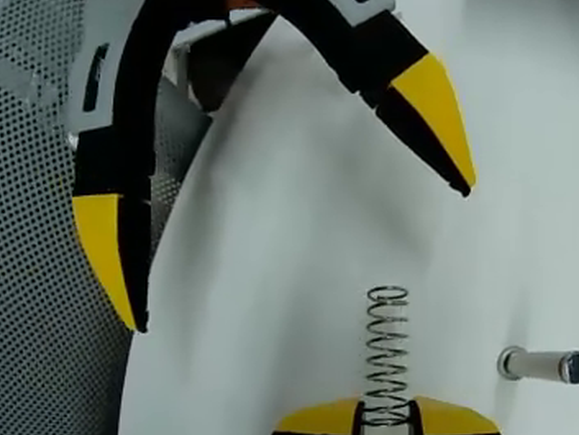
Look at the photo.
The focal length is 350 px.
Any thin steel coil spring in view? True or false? True.
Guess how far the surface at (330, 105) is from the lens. Approximately 198 millimetres.
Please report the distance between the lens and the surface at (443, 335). Approximately 137 millimetres.
